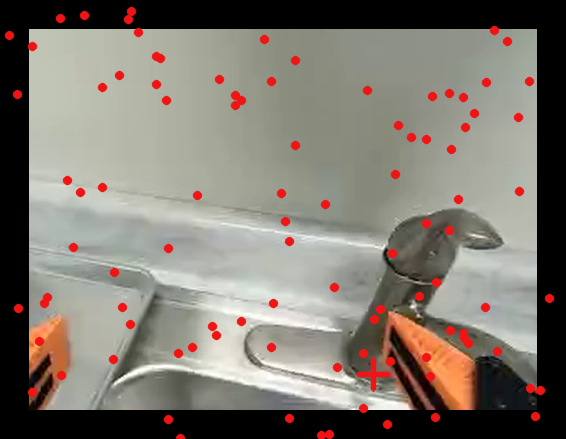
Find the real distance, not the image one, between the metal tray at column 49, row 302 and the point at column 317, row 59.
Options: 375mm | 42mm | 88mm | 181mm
375mm
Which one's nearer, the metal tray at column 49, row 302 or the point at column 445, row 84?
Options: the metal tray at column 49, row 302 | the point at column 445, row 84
the point at column 445, row 84
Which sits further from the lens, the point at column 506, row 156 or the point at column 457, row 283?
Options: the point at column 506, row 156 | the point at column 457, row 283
the point at column 457, row 283
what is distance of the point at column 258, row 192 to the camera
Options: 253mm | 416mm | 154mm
416mm
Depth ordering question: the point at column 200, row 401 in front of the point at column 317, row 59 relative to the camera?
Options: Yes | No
No
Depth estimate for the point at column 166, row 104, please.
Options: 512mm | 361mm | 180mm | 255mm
361mm
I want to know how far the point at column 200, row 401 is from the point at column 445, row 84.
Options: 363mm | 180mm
363mm
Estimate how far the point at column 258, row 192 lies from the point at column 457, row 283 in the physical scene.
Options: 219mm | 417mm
219mm
